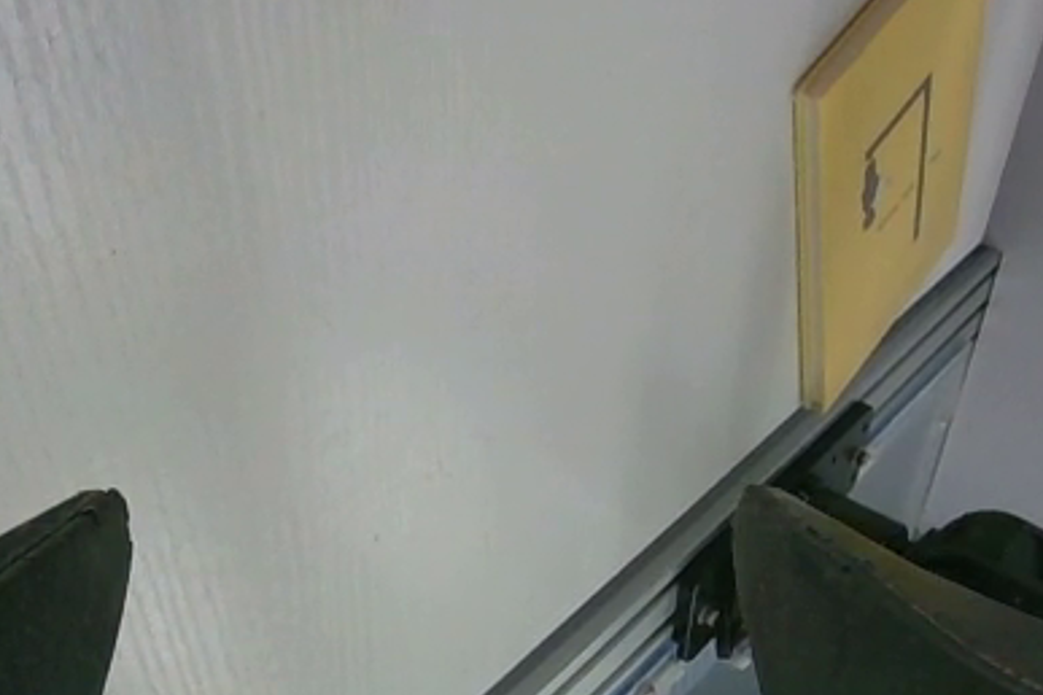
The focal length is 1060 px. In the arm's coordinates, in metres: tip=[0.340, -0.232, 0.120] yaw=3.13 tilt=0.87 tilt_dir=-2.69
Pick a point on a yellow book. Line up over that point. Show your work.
Yellow book: pixel (888, 95)
Going straight down, the gripper lands at: (56, 301)
Error right in the picture ≈ 0.382 m
Error up in the picture ≈ -0.031 m (measured in the arm's xy plane; from this camera angle, the point appears above the landing spot)
Picture right, in the arm's axes = (cos(yaw), sin(yaw)) = (cos(3.13), sin(3.13)) = (-1.000, 0.012)
Picture up, in the arm's axes = (-sin(yaw), cos(yaw)) = (-0.012, -1.000)
Move = error right × picture right + error up × picture up = 0.382 × (-1.000, 0.012) + (-0.031) × (-0.012, -1.000) = (-0.382, 0.036) m
New position = tip + move = (0.340, -0.232) + (-0.382, 0.036) = (-0.042, -0.196) m
Distance to move = √((-0.382)² + 0.036²) = 0.384 m
Lined up before the move (within 0.02 m)? 0.384 ≥ 0.02, so no
